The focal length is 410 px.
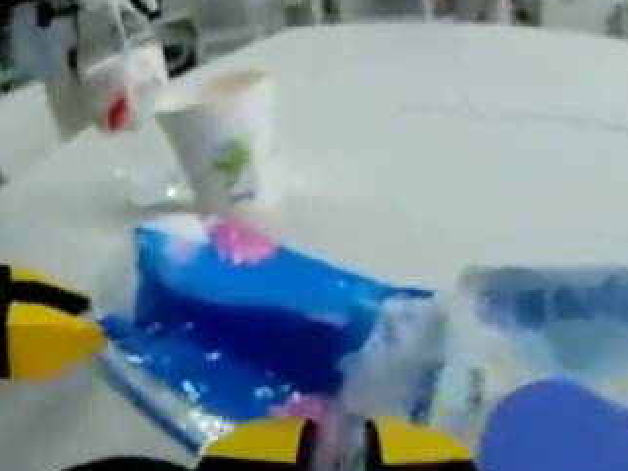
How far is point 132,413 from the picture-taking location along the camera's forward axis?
0.495ft

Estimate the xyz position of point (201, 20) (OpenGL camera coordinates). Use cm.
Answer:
(-80.4, 150.4, -257.5)

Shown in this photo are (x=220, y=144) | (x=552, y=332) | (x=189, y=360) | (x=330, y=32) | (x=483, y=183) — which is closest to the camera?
(x=552, y=332)

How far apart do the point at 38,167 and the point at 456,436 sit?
55.0 cm

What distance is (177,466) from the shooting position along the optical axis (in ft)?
0.421

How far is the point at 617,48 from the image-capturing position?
58.3 cm

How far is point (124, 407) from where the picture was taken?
0.154 m

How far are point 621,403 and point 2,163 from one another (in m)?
1.986

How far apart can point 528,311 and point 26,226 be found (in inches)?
15.35

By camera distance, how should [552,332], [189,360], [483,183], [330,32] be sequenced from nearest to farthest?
[552,332] → [189,360] → [483,183] → [330,32]

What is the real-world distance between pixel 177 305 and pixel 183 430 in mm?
54

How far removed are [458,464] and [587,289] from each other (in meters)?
0.098

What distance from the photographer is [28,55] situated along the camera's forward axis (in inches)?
161.83

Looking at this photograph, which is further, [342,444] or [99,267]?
[99,267]

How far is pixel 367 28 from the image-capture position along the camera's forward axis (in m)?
0.840

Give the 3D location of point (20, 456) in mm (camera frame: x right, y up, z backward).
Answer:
(-133, -98, -132)

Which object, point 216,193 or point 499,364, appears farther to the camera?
point 216,193

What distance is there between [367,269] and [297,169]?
0.419 ft

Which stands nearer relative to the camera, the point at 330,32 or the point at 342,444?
the point at 342,444

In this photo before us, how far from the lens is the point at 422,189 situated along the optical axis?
25.7cm

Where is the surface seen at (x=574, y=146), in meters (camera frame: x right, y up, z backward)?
(0.206, 0.072, -0.280)

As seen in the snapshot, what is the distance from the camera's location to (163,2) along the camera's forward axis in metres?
4.556

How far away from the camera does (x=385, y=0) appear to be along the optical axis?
6.455 ft
